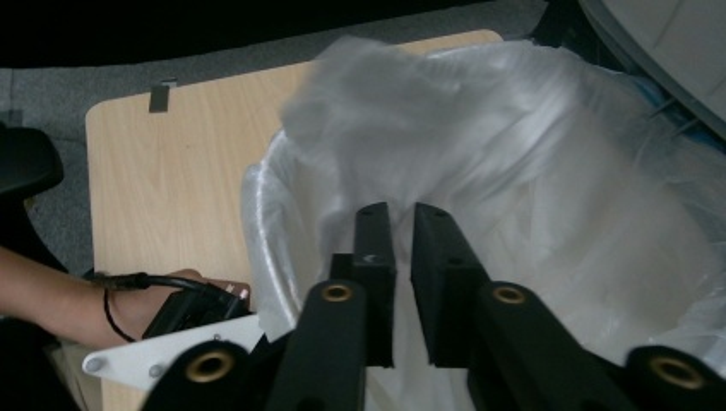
which is deeper point (254, 161) or point (208, 285)
Point (254, 161) is further.
Tell me how far it is between point (50, 363) and point (69, 382).
Roughly 35 mm.
I need to know which of point (574, 96) and point (50, 363) is farther from the camera.
Point (50, 363) is the farther one.
Which of point (447, 91) or point (69, 382) is the shorter distance from the camera?
Going with point (447, 91).
